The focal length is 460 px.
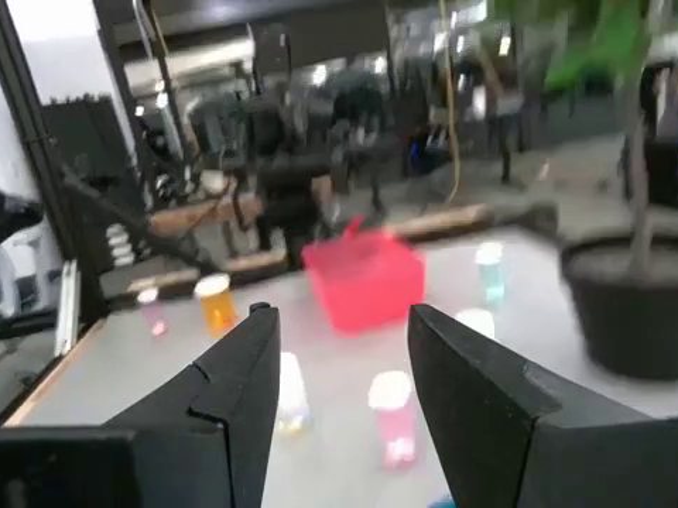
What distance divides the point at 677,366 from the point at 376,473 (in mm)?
240

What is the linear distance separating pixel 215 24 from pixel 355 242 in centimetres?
450.7

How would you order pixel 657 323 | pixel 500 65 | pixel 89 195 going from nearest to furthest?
pixel 657 323, pixel 89 195, pixel 500 65

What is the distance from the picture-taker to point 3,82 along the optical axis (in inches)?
24.90

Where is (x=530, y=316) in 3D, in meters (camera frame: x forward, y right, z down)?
(0.504, 0.203, 0.067)

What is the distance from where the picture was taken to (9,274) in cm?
219.4

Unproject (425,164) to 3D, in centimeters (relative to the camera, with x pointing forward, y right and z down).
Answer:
(440.9, 81.2, -85.0)

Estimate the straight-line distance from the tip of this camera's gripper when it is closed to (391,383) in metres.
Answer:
0.229

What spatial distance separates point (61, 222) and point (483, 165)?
444.6cm

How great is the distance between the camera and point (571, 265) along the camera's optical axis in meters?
0.381

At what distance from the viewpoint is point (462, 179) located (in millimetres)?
4599

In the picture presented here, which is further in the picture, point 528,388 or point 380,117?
point 380,117

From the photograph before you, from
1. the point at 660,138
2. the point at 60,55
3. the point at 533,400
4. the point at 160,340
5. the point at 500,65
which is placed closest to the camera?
the point at 533,400

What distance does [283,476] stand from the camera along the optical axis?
34.4cm

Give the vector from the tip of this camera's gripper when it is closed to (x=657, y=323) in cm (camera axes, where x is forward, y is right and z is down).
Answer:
(23.2, 22.3, 3.2)

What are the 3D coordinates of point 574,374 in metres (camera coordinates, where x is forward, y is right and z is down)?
(0.400, 0.197, 0.102)

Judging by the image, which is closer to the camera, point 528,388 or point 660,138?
point 528,388

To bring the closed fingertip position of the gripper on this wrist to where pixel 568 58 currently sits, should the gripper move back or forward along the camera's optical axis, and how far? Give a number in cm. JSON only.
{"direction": "forward", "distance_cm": 20.3}

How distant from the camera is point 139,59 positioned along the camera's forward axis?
4236mm

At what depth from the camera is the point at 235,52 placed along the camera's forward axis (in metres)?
4.459

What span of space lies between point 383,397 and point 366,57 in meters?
4.709

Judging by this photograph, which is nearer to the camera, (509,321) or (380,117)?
(509,321)

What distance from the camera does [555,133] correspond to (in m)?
4.894

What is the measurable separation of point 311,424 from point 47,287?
249.1cm

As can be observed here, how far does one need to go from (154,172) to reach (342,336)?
1954 millimetres

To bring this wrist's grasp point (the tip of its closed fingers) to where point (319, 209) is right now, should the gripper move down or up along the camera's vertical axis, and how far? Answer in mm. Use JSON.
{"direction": "up", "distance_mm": 82}

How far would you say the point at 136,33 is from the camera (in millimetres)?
4173
